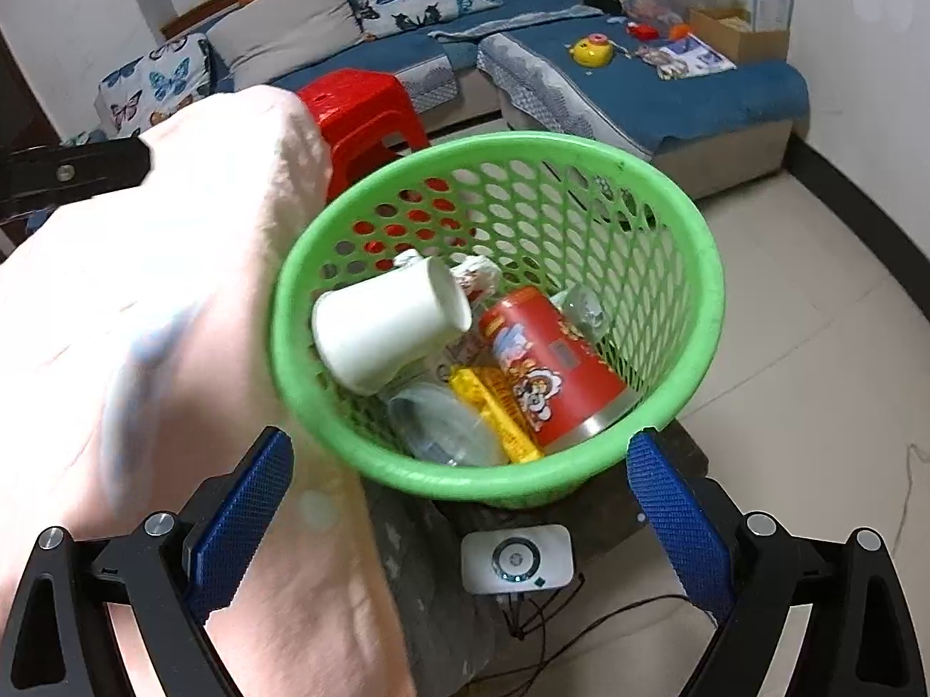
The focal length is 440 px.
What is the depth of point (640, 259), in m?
0.307
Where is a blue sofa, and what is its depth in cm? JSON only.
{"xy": [704, 87], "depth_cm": 85.0}
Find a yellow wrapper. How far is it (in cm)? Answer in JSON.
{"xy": [496, 412], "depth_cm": 27.0}
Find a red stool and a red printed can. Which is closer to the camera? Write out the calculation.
Red stool: at (363, 110), depth ≈ 80.4 cm
Red printed can: at (544, 364), depth ≈ 29.2 cm
Compare the depths: 29.2 < 80.4
Answer: red printed can
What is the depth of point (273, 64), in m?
1.486
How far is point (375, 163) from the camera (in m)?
0.931
